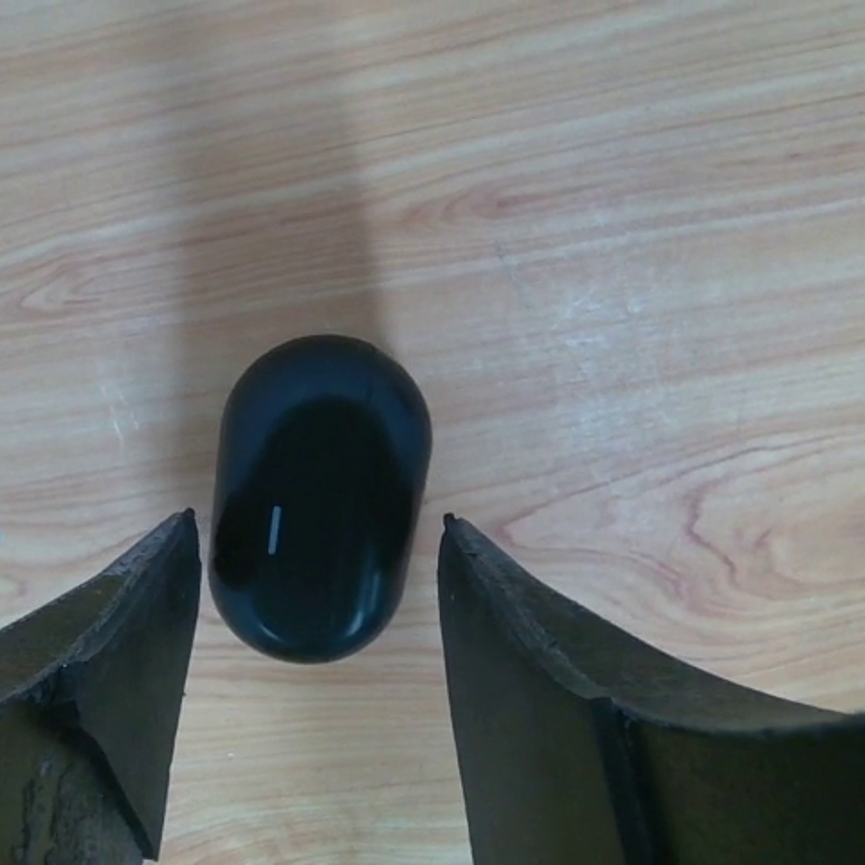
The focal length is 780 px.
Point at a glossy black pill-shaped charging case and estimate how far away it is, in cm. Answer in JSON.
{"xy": [319, 496], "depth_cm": 13.9}
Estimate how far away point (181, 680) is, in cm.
12.9
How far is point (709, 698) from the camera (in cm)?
7.1
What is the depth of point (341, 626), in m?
0.146
